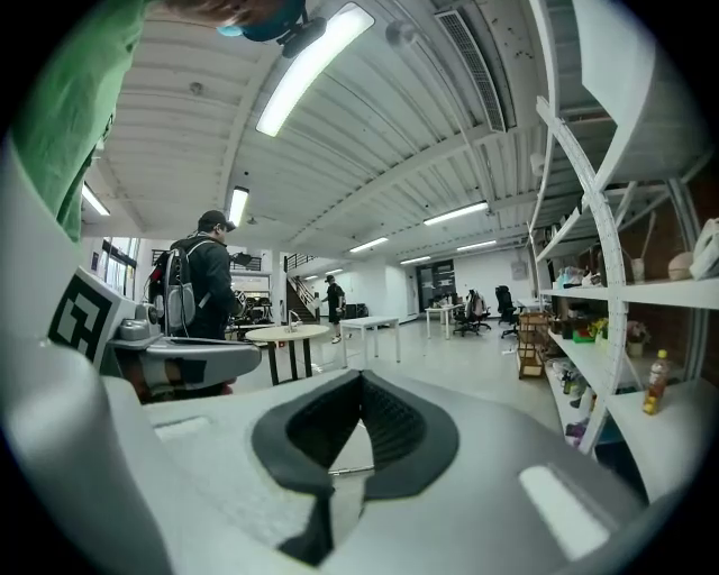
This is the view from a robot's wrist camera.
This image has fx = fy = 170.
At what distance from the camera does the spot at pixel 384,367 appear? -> 246 cm.
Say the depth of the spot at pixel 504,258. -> Close to 459 cm.
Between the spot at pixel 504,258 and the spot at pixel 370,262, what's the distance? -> They're about 456 cm apart.
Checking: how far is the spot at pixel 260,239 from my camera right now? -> That's 404 cm.
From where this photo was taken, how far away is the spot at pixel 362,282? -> Roughly 573 cm.
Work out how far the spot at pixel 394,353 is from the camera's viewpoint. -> Looks like 313 cm.
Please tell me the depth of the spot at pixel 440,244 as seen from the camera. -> Maybe 518 cm.
